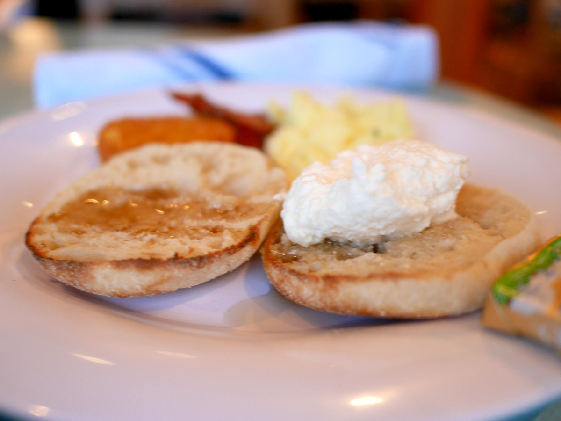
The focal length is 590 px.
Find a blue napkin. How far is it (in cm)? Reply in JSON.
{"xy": [250, 61], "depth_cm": 36.3}
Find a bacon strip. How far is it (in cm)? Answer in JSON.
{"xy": [239, 120], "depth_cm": 29.3}
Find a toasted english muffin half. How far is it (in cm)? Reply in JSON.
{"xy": [409, 263], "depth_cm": 18.6}
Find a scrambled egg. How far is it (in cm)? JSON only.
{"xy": [331, 129], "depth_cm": 27.1}
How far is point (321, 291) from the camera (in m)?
0.19
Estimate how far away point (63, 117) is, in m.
0.28
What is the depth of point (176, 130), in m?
0.28
